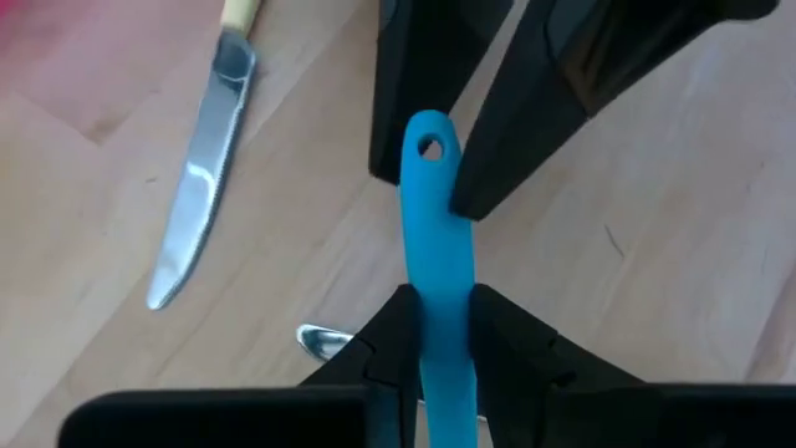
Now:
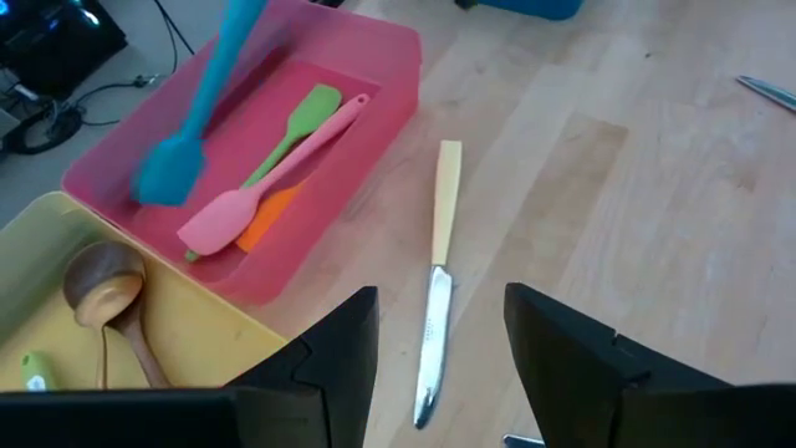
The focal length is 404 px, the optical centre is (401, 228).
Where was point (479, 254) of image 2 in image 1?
[314, 23]
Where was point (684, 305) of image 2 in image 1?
[642, 131]
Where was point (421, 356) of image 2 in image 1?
[178, 189]
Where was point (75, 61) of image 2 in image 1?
out of view
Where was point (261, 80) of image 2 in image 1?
out of view
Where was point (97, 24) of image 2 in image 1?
out of view
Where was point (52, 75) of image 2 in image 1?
out of view
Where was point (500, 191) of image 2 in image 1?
out of view
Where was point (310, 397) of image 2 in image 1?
on the gripper
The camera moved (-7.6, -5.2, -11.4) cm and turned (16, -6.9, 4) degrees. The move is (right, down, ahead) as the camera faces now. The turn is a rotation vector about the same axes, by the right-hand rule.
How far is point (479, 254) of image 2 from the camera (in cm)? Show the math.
Same point in image 1: (314, 23)
Lens distortion: small
Without the rotation = (314, 23) rotated by (-16, 6.9, -4) degrees = (361, 157)
Disparity in x = 361 - 479 = -118 px
Pixels from centre = 361 - 401 = -40 px
Depth = (focal length * move right - pixels from centre * move ahead) / disparity = (404 * (-7.6) - (-40) * (-11.4)) / (-118) = (-3070.4 - 456) / (-118) = -3526.4 / (-118) = 29.9 cm
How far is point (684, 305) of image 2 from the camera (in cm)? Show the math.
Same point in image 1: (642, 131)
Lens distortion: small
Without the rotation = (642, 131) rotated by (-16, 6.9, -4) degrees = (699, 224)
Disparity in y = 224 - 305 = -81 px
Pixels from centre = 224 - 228 = -4 px
Depth = (focal length * move down - pixels from centre * move ahead) / disparity = (404 * (-5.2) - (-4) * (-11.4)) / (-81) = (-2100.8 - 45.6) / (-81) = -2146.4 / (-81) = 26.5 cm
